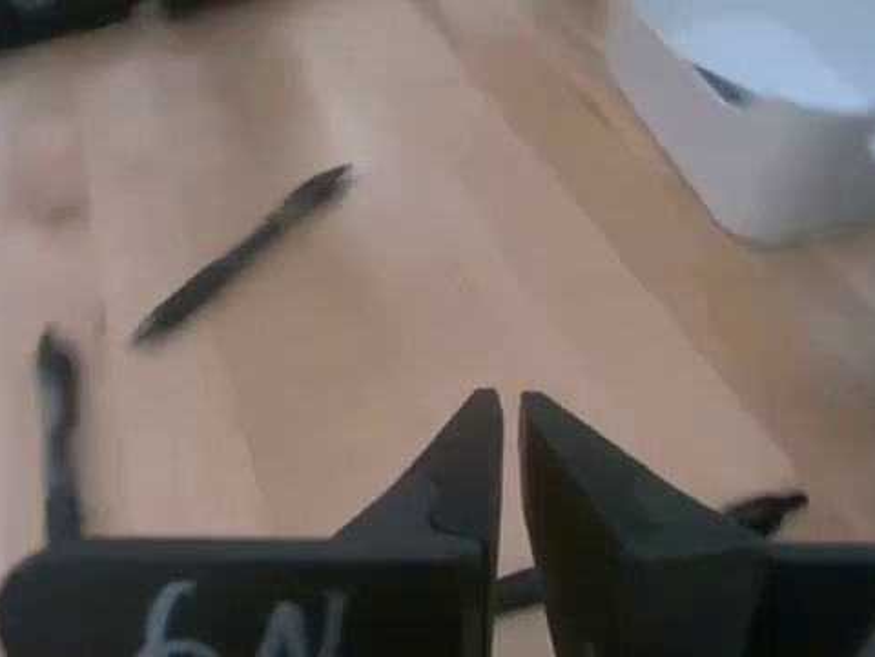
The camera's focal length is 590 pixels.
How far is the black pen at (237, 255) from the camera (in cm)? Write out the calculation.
True size ≈ 14.0 cm
Endpoints: (133, 343), (347, 164)
Size in pixels = √((347 − 133)² + (343 − 164)²) = 279 px
Depth = focal length × true size ÷ size in pixels = 590 × 14.0 ÷ 279 = 29.6 cm
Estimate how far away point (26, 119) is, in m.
0.370
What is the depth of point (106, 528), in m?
0.220
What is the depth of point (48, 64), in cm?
40.4
